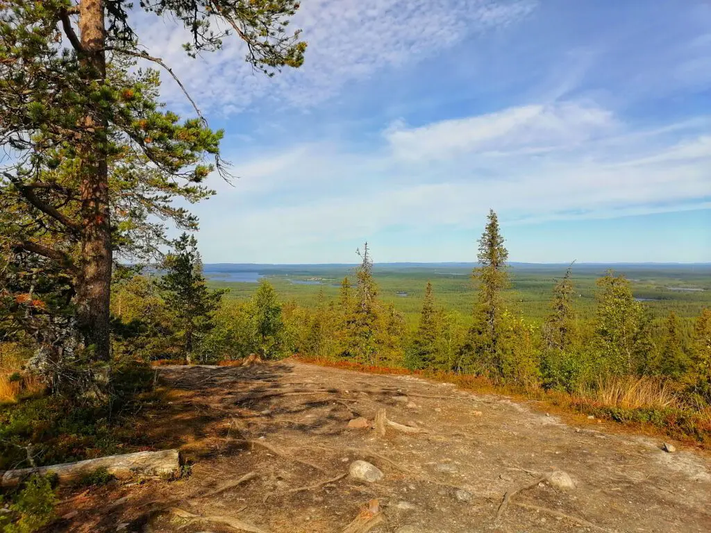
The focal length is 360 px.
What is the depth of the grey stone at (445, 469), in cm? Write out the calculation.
Opposite edges: (436, 466), (457, 470)
Physical size ≈ 33.7 cm
Size in pixels = sqrt((457 - 436)^2 + (470 - 466)^2) = 21 px
Depth = focal length * physical size / size in pixels = 360 * 33.7 / 21 = 577.7 cm
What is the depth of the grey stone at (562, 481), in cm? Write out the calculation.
Opposite edges: (546, 477), (575, 485)
Physical size ≈ 42.5 cm
Size in pixels = sqrt((575 - 546)^2 + (485 - 477)^2) = 30 px
Depth = focal length * physical size / size in pixels = 360 * 42.5 / 30 = 510.0 cm
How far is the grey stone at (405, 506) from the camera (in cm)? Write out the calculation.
Opposite edges: (395, 504), (415, 507)
Physical size ≈ 26.2 cm
Size in pixels = sqrt((415 - 395)^2 + (507 - 504)^2) = 20 px
Depth = focal length * physical size / size in pixels = 360 * 26.2 / 20 = 471.6 cm
